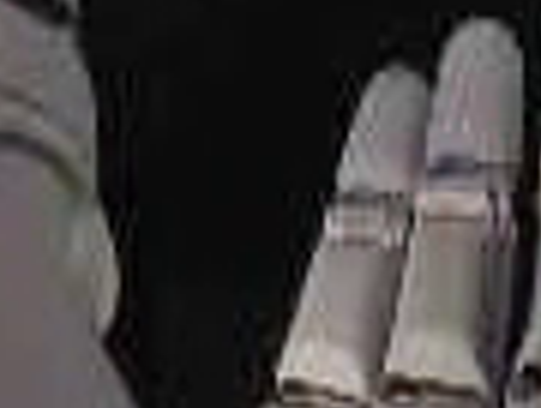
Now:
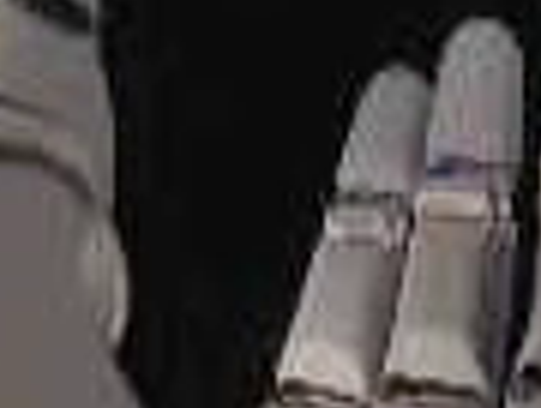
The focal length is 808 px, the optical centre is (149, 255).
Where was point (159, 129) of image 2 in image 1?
[171, 86]
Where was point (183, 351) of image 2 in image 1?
[198, 312]
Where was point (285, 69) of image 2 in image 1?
[299, 24]
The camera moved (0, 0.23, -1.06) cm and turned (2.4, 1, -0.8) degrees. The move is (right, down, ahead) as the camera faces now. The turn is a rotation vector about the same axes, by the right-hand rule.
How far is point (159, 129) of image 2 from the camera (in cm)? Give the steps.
Same point in image 1: (171, 86)
Lens distortion: too large to triangulate
Estimated depth ≈ 78.2 cm
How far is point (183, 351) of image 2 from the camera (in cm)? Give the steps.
Same point in image 1: (198, 312)
Lens distortion: too large to triangulate
Estimated depth ≈ 71.0 cm
